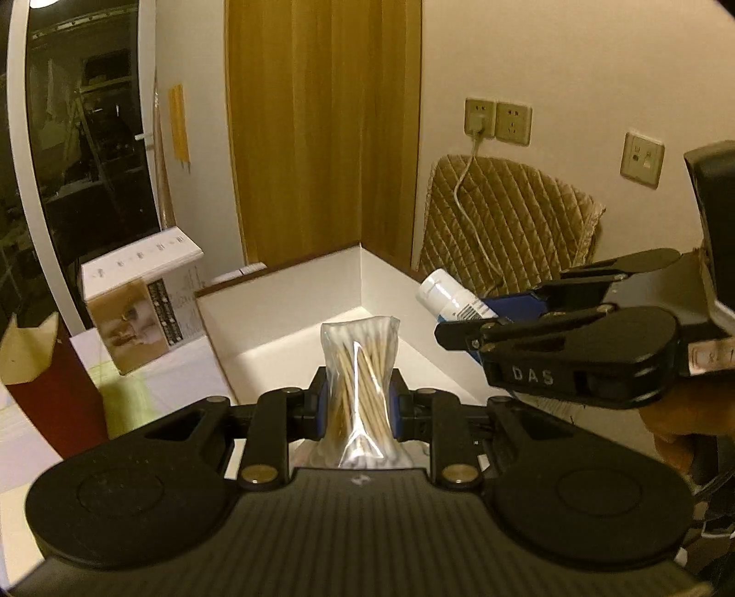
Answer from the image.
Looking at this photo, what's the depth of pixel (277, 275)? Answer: It's about 0.430 m away.
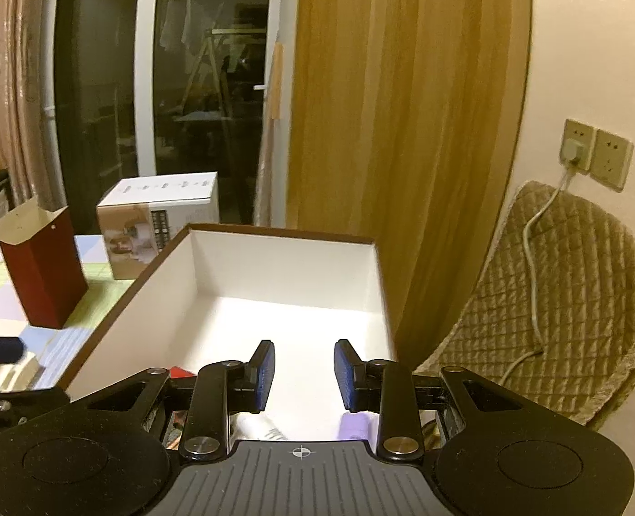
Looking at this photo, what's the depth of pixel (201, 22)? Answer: It's about 1.340 m away.
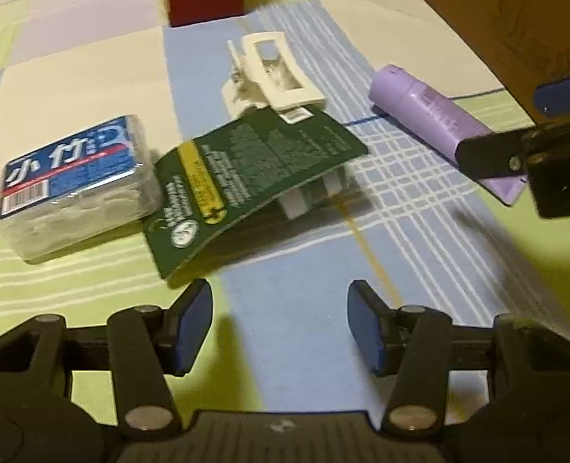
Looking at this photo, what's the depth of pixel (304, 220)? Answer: It's about 0.223 m away.
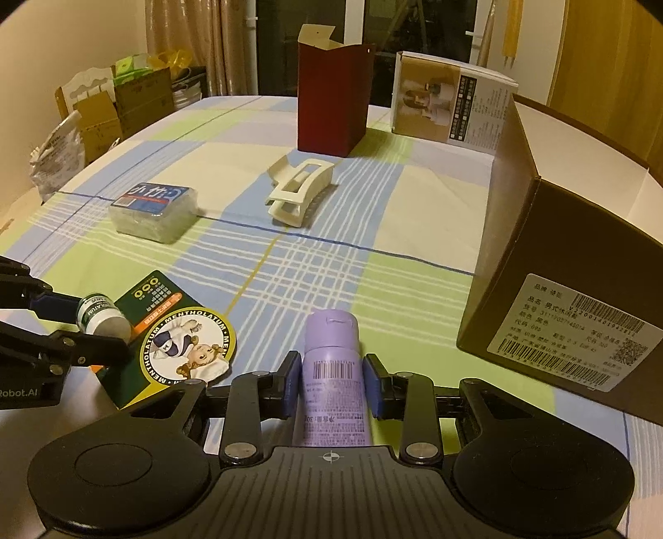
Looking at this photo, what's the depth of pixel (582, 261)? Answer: It's about 0.103 m away.
